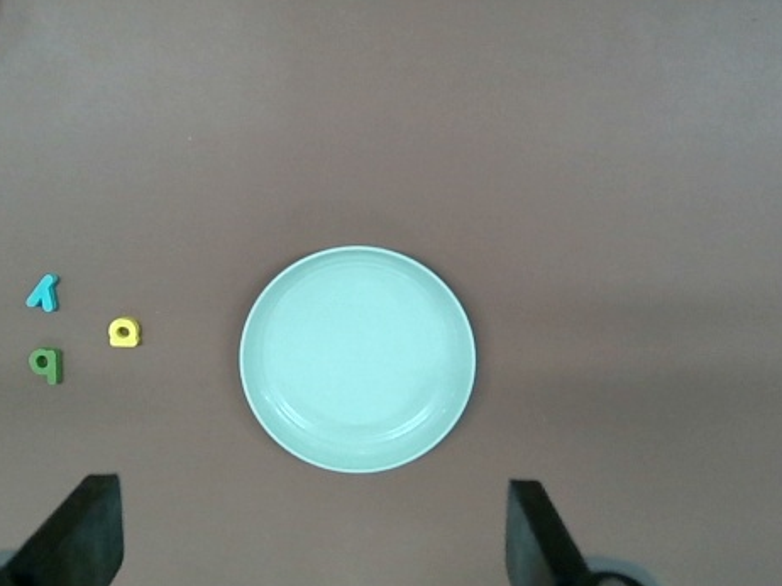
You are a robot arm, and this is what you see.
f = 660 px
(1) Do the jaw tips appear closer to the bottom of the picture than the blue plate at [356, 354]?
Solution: Yes.
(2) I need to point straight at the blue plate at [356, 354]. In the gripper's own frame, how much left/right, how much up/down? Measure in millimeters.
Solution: It's 9 millimeters to the right and 74 millimeters down in the gripper's frame.
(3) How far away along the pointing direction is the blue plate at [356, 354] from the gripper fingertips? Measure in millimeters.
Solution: Estimated 402 millimeters.
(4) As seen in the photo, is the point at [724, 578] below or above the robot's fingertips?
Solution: In the photo, the point at [724, 578] is below the robot's fingertips.
